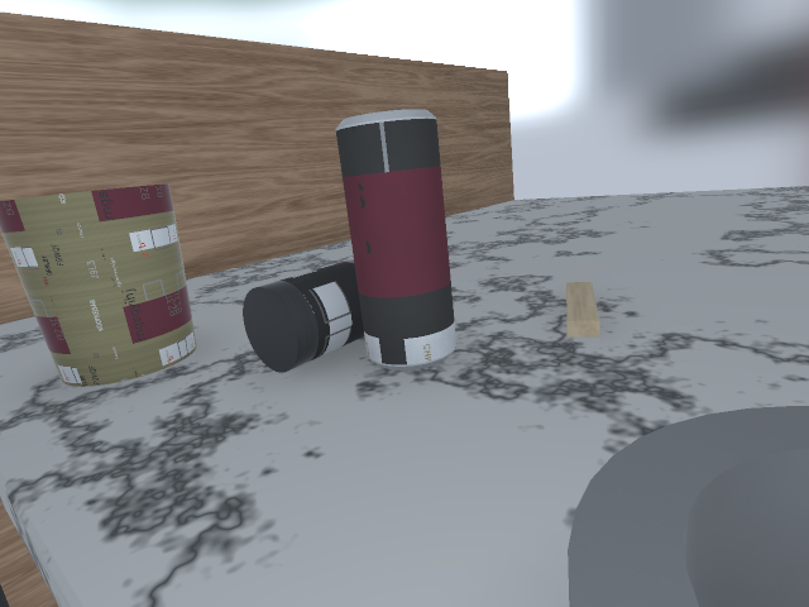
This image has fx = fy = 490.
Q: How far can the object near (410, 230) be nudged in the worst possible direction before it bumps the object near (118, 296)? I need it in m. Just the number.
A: 0.125
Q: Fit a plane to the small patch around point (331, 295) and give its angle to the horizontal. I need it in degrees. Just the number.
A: 56
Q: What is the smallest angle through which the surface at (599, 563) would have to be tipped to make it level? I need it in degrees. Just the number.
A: 0
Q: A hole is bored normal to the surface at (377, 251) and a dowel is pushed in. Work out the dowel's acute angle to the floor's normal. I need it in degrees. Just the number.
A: 90
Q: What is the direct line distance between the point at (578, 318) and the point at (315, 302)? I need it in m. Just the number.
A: 0.155
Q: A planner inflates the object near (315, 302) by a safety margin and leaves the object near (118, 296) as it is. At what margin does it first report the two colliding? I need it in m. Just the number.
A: 0.057
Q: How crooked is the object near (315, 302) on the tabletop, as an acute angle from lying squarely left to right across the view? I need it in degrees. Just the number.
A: 50
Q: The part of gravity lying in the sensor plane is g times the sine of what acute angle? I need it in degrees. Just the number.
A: 75
